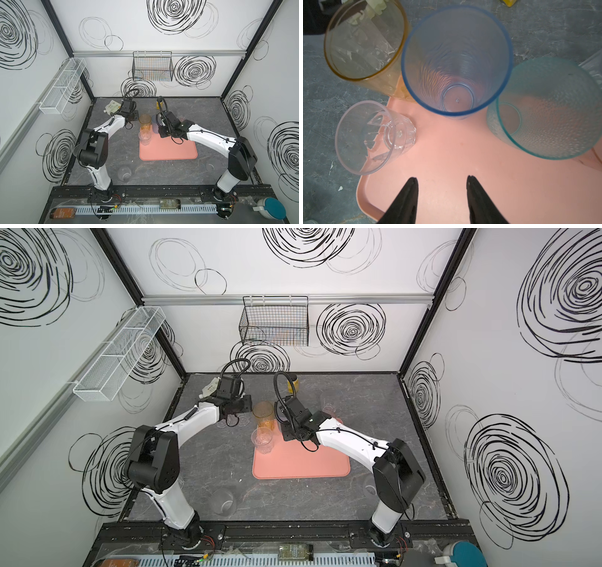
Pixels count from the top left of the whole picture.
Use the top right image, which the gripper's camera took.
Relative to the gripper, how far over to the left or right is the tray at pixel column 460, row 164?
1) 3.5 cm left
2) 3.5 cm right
2
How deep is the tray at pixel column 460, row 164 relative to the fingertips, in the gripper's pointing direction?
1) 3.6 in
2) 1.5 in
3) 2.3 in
1
